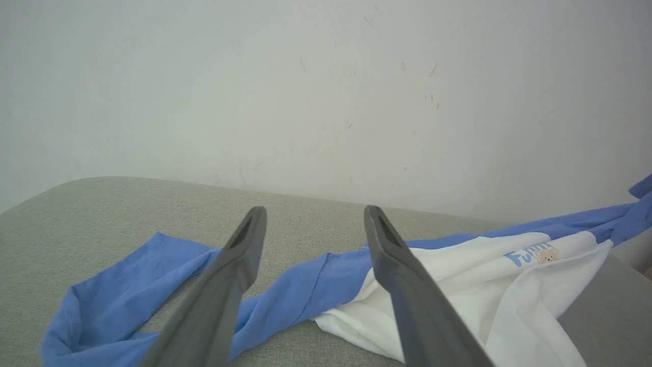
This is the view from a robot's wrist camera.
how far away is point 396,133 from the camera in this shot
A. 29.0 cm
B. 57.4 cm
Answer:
B.
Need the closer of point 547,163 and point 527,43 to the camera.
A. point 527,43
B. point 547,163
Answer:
A.
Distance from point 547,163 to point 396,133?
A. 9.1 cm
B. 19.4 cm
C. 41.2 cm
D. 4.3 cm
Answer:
C.
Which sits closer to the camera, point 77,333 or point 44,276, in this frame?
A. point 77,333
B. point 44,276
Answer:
A.
